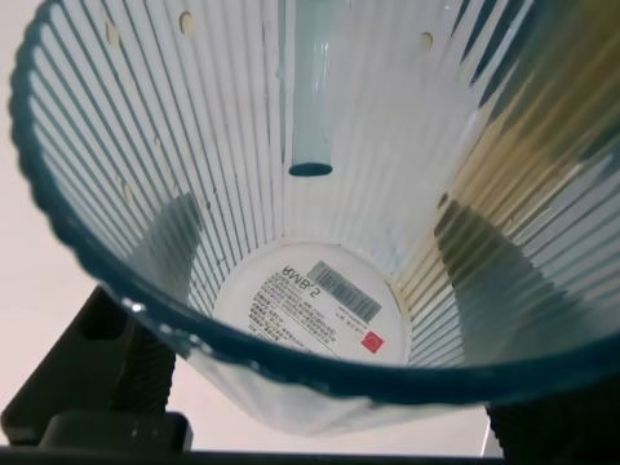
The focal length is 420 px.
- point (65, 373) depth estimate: 7.0 cm
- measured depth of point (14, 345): 28.9 cm
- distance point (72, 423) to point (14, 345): 29.7 cm
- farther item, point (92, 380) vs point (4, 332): Point (4, 332)
